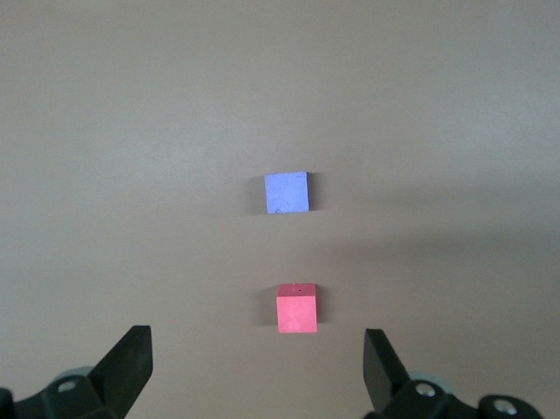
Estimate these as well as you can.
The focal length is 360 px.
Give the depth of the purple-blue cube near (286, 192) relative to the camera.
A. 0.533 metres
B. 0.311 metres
A

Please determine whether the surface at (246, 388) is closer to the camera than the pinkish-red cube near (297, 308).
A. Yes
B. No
B

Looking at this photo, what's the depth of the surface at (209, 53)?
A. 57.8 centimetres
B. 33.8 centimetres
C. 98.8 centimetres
A

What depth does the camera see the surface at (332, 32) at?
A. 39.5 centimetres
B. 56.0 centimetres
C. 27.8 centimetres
B

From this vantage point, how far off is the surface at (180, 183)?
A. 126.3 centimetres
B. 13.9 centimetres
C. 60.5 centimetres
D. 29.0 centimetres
C

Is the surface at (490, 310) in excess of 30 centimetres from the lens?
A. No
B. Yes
B

